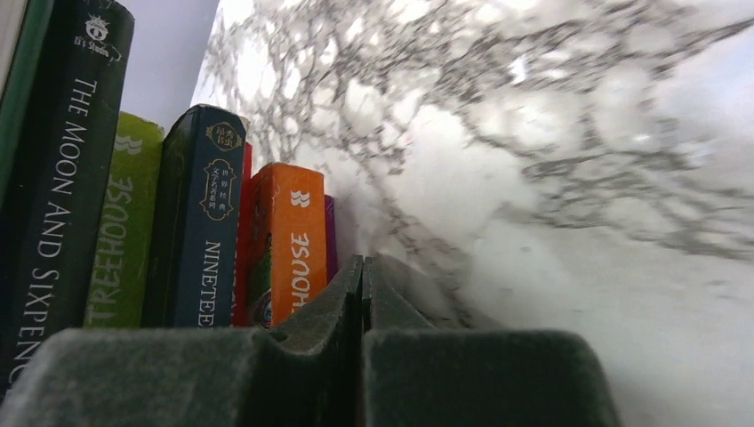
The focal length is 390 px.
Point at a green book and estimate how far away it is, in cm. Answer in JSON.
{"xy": [121, 257], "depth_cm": 14.0}
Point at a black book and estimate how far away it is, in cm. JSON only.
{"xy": [61, 159], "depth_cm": 11.4}
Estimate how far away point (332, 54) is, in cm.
21.5
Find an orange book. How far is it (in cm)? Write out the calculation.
Pixel: (286, 277)
Edges: (249, 244), (326, 247)
Size in the image = √((326 - 249)² + (247 - 244)²) = 77 px
Real size ≈ 3.0 cm
Depth = focal length × real size / size in the image = 390 × 3.0 / 77 = 15.2 cm
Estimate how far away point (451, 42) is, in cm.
14.3
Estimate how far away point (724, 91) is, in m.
0.079
